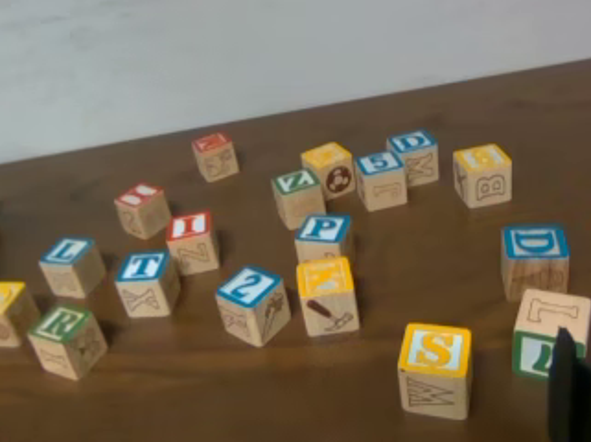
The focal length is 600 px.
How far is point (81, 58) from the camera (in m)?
0.603
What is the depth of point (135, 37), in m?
0.591
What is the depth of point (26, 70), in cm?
61.3
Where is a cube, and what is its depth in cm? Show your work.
Pixel: (551, 312)
Opposite edges: (543, 379), (557, 293)
Span in the image = sqrt((557 - 543)^2 + (379 - 293)^2) = 87 px
Actual span ≈ 4.1 cm
Depth = focal length * actual span / span in the image = 600 * 4.1 / 87 = 28.3 cm
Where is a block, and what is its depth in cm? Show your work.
Pixel: (437, 345)
Opposite edges: (434, 326), (434, 415)
Span in the image = 415 - 326 = 89 px
Actual span ≈ 4.1 cm
Depth = focal length * actual span / span in the image = 600 * 4.1 / 89 = 27.6 cm
